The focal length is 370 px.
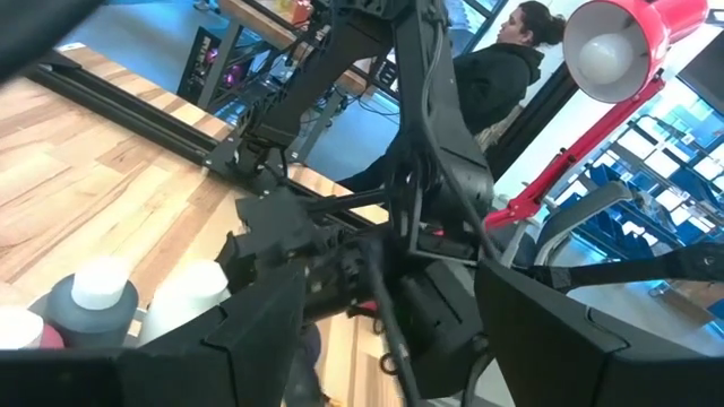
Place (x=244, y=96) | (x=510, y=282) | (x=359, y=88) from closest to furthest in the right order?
(x=510, y=282), (x=359, y=88), (x=244, y=96)

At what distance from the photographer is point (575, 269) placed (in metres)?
0.721

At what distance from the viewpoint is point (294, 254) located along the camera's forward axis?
218mm

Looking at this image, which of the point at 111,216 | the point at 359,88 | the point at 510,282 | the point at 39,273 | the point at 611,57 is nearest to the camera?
the point at 510,282

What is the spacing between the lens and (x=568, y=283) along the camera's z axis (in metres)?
0.718

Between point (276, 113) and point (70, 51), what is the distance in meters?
0.444

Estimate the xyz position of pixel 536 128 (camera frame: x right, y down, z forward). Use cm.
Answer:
(27.1, -12.4, 57.4)

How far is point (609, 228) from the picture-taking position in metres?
4.588

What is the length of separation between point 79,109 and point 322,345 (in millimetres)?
533

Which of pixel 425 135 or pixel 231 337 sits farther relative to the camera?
pixel 425 135

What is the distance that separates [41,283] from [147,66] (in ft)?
8.584

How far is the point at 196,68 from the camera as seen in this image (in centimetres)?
238.2

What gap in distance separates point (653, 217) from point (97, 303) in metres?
5.755

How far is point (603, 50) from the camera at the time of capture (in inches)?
16.59

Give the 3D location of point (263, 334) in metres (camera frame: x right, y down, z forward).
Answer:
(-0.019, 0.024, 0.069)

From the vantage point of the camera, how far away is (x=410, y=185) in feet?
0.803

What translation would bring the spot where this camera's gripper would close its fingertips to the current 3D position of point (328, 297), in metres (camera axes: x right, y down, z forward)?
(-0.034, 0.043, 0.140)

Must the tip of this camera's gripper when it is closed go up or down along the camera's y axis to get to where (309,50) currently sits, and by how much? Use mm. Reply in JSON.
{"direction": "up", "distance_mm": 236}

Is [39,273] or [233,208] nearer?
[39,273]

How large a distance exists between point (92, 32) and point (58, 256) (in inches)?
109.90

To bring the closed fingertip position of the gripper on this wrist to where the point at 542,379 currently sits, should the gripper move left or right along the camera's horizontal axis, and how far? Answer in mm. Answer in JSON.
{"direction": "right", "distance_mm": 27}

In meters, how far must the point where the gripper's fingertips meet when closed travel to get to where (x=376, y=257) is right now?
0.143

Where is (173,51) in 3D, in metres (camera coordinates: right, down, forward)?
(-1.486, -1.213, 2.829)

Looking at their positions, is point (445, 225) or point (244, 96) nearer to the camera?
point (445, 225)

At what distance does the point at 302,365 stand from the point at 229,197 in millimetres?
460

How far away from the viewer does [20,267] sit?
0.360m

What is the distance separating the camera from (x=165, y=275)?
43.8 centimetres
